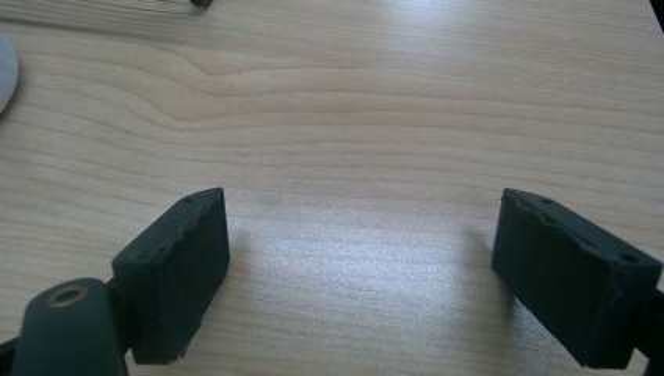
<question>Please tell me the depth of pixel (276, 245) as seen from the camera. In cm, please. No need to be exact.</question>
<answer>~11 centimeters</answer>
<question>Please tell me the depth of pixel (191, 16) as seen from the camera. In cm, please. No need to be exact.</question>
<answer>~16 centimeters</answer>
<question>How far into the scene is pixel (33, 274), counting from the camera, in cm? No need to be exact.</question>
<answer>~10 centimeters</answer>
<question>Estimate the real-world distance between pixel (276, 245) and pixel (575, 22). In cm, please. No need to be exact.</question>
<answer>~18 centimeters</answer>
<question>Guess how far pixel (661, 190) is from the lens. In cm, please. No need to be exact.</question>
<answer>~12 centimeters</answer>
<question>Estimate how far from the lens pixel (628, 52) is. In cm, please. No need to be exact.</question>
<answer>~16 centimeters</answer>
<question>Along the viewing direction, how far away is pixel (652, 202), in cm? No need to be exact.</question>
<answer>~12 centimeters</answer>
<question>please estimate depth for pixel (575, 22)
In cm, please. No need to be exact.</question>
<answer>~16 centimeters</answer>
